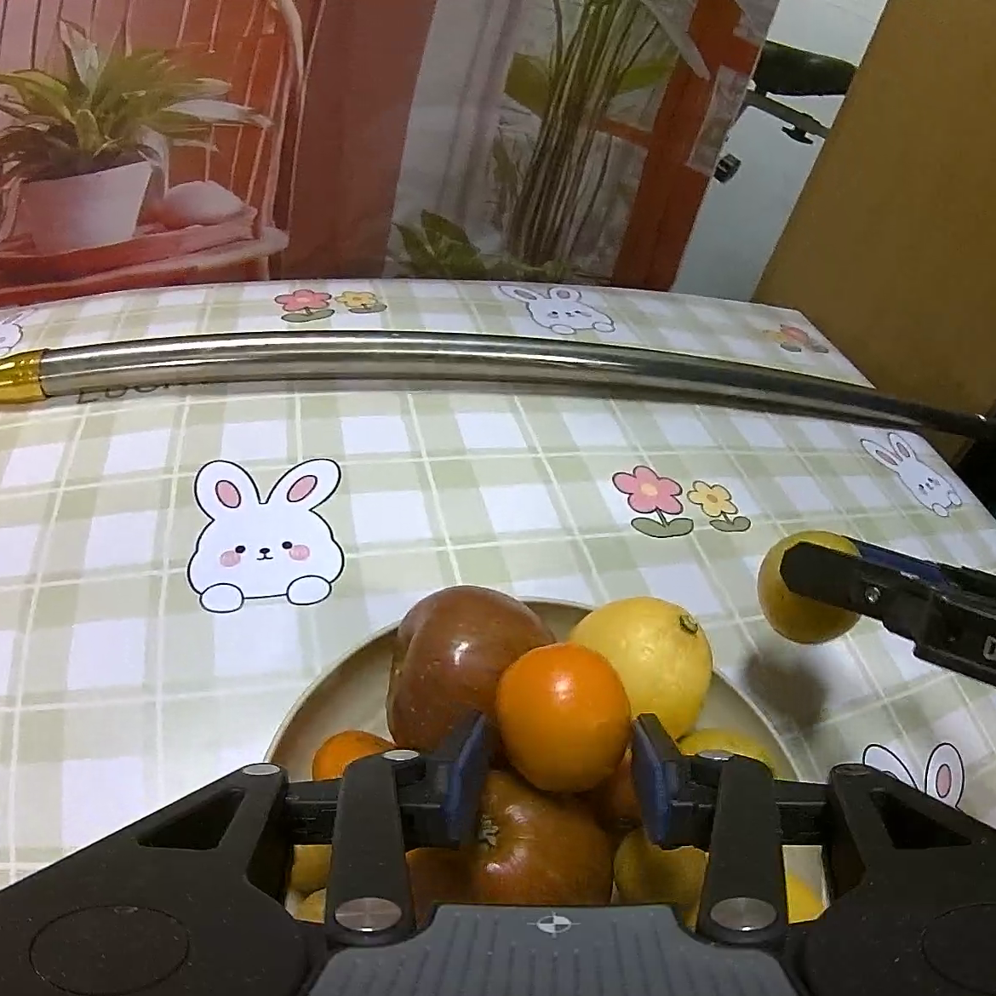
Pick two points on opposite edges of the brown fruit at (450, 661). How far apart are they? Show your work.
Real span ≈ 5.5 cm
Opposite edges: (392, 733), (506, 595)
Apparent span = √((506 - 392)² + (733 - 595)²) = 179 px
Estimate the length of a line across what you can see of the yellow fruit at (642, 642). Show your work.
Real span ≈ 4.6 cm
Opposite edges: (609, 603), (700, 709)
Apparent span = √((700 - 609)² + (709 - 603)²) = 140 px
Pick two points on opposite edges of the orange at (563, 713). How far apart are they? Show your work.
Real span ≈ 3.8 cm
Opposite edges: (563, 643), (563, 791)
Apparent span = 791 - 643 = 148 px
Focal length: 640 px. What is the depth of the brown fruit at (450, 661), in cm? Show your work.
Depth = focal length × real span / apparent span = 640 × 5.5 / 179 = 19.7 cm
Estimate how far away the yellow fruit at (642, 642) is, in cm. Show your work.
Depth = focal length × real span / apparent span = 640 × 4.6 / 140 = 21.0 cm
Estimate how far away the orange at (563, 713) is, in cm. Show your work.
Depth = focal length × real span / apparent span = 640 × 3.8 / 148 = 16.4 cm
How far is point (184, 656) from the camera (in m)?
0.213
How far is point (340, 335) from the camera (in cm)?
32.6
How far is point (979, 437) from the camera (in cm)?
54.4
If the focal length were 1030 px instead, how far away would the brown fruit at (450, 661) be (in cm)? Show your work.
Depth = focal length × real span / apparent span = 1030 × 5.5 / 179 = 31.6 cm
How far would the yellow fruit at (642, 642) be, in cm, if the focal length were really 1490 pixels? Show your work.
Depth = focal length × real span / apparent span = 1490 × 4.6 / 140 = 49.0 cm
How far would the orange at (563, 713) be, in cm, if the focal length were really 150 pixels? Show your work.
Depth = focal length × real span / apparent span = 150 × 3.8 / 148 = 3.9 cm
